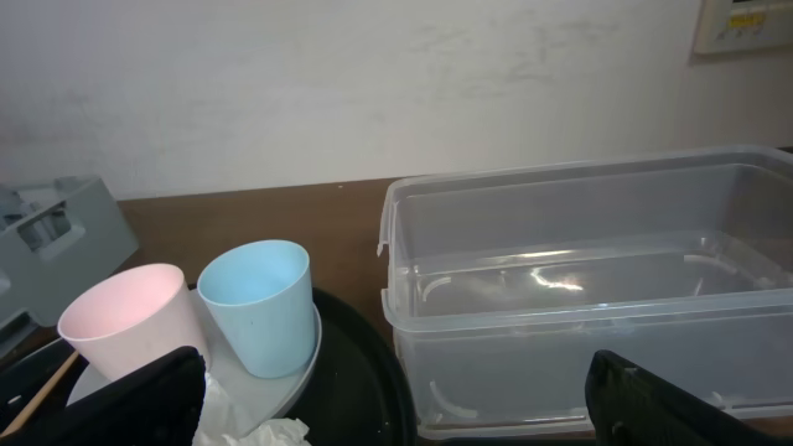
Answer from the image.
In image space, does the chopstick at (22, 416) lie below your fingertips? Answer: Yes.
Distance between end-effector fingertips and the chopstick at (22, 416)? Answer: 365 millimetres away.
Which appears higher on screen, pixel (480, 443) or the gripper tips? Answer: The gripper tips are higher in the image.
